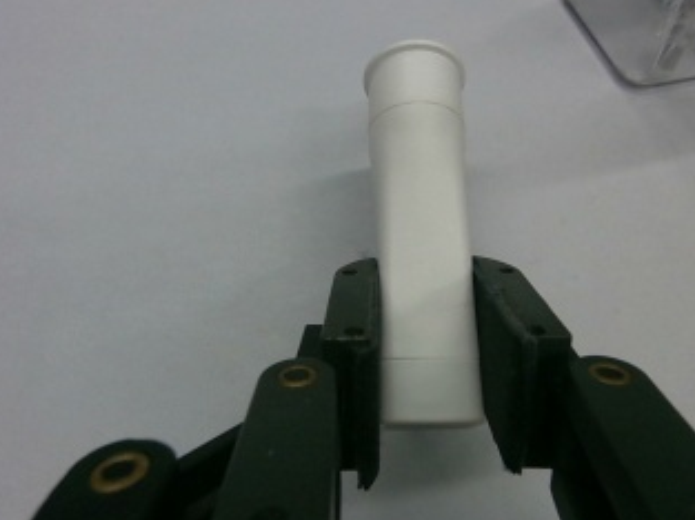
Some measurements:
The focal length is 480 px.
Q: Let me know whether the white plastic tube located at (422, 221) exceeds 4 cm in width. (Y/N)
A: N
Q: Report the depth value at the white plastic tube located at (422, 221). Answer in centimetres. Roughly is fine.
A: 9
